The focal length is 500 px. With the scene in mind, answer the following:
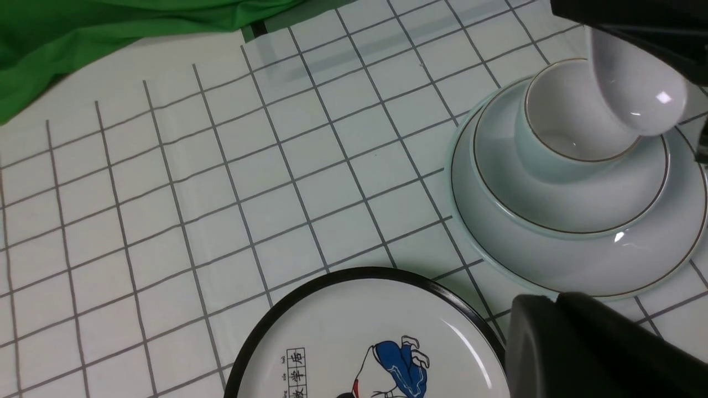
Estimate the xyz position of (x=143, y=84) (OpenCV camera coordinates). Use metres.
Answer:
(-0.195, -0.111, 0.462)

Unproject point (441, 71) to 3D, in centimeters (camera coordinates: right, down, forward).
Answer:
(7.5, -11.7, 43.7)

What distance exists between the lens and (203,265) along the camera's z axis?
0.386m

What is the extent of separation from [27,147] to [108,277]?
157 millimetres

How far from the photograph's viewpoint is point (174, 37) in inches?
18.95

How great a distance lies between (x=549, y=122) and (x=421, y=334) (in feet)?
0.549

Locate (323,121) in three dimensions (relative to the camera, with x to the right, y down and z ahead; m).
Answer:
(-0.028, -0.071, 0.428)

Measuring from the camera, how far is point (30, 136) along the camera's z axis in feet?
1.480

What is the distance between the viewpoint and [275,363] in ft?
1.126

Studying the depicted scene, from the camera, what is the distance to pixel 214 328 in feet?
1.199

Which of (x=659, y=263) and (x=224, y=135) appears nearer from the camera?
(x=659, y=263)

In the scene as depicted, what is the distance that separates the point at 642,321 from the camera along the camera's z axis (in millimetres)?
339

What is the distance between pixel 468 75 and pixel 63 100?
37.0cm

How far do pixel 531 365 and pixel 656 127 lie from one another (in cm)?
22.4

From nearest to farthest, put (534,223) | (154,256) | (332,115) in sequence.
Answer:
(534,223) < (154,256) < (332,115)

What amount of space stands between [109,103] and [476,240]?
347 mm

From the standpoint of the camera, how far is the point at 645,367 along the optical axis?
8.7 cm

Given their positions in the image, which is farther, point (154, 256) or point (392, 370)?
point (154, 256)

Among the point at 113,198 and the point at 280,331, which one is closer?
the point at 280,331

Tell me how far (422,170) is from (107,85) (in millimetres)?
303

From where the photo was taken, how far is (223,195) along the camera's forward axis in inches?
16.09

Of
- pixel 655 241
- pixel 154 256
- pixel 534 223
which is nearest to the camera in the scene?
pixel 534 223

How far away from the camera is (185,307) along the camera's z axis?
0.374 metres
